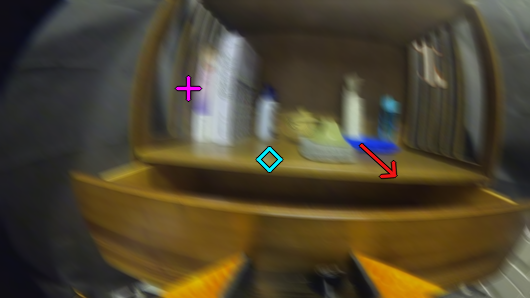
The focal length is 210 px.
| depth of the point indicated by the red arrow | 21.7cm |
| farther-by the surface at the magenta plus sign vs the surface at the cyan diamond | 13.3cm |
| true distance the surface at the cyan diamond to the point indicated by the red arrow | 15.5cm |
